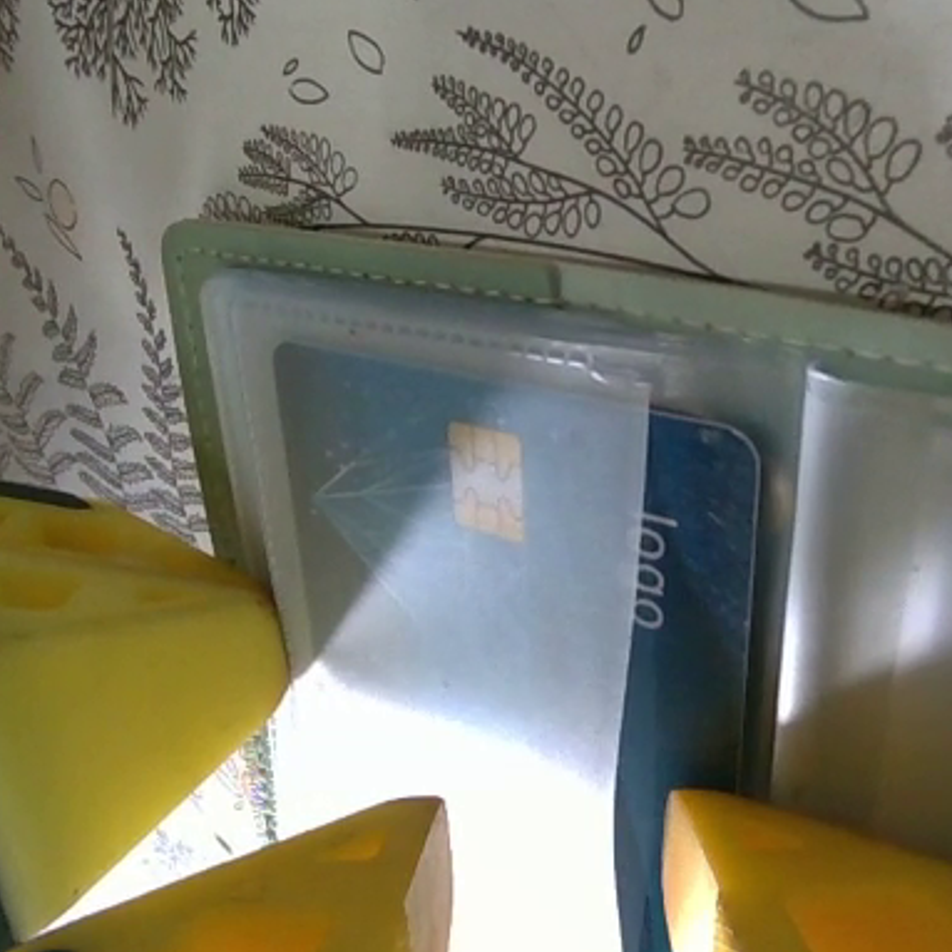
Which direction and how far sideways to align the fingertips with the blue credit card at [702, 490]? right 0.011 m
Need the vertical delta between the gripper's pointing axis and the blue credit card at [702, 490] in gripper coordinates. up 0.036 m
